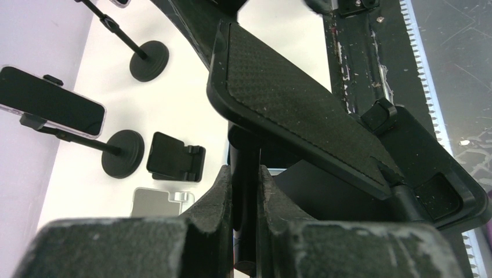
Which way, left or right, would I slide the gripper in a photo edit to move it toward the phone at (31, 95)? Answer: left
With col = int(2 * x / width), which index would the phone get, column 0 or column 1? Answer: column 0
